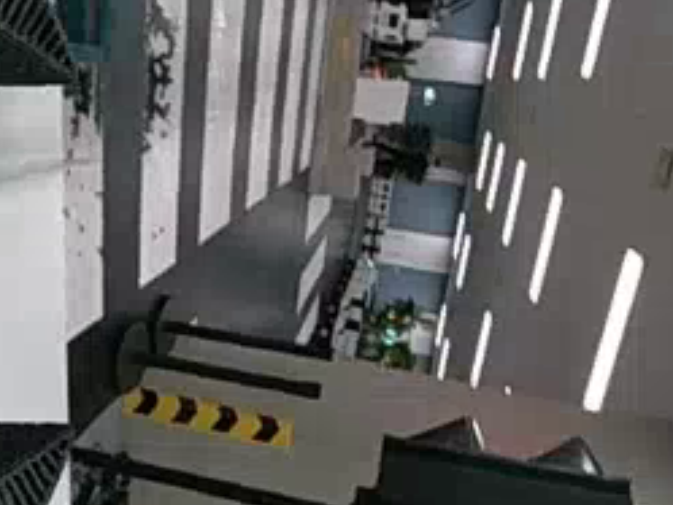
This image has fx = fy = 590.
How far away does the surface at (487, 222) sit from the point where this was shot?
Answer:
~1089.1 cm
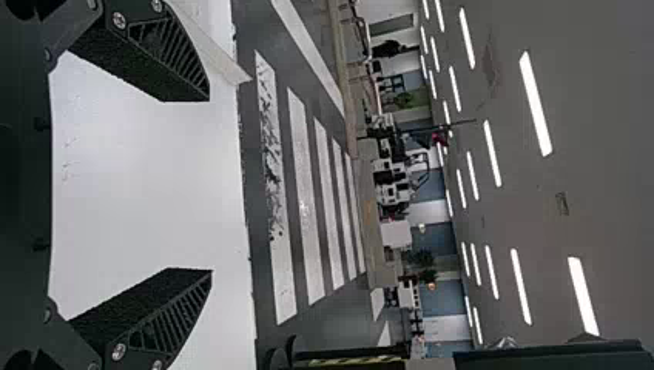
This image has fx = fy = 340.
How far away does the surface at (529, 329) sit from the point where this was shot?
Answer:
~571.0 cm
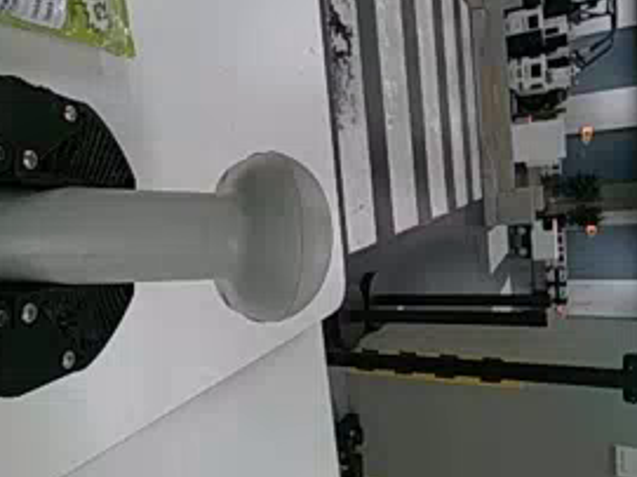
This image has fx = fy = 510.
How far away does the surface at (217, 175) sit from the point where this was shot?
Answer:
~44.4 cm
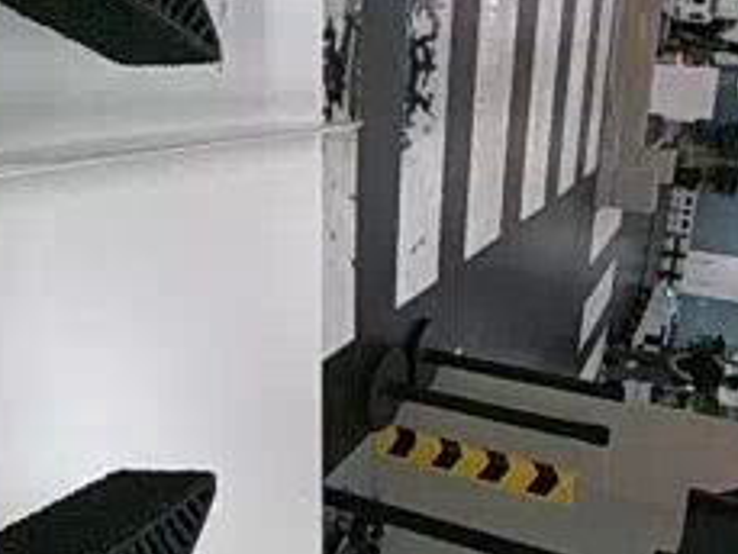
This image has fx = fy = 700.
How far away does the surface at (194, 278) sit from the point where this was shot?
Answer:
~56.3 cm
